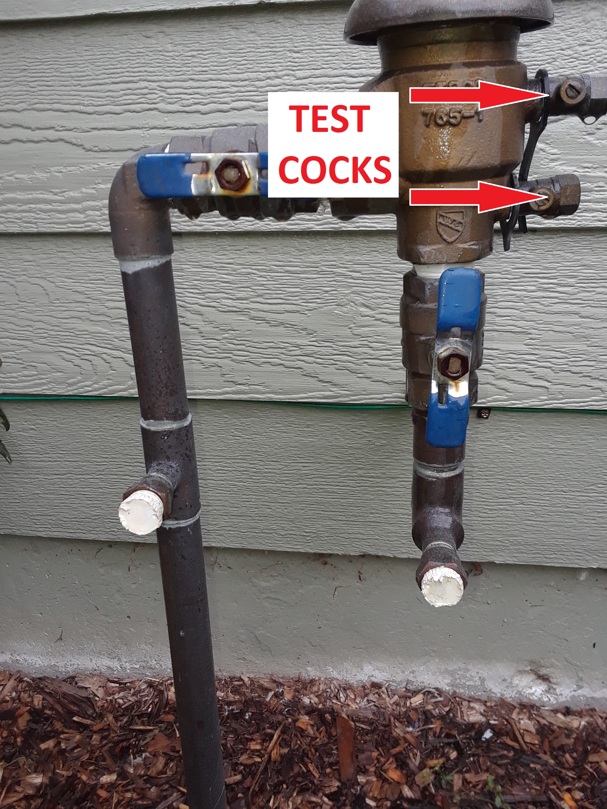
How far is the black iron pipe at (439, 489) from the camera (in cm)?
41.8
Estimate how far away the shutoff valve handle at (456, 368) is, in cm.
36.8
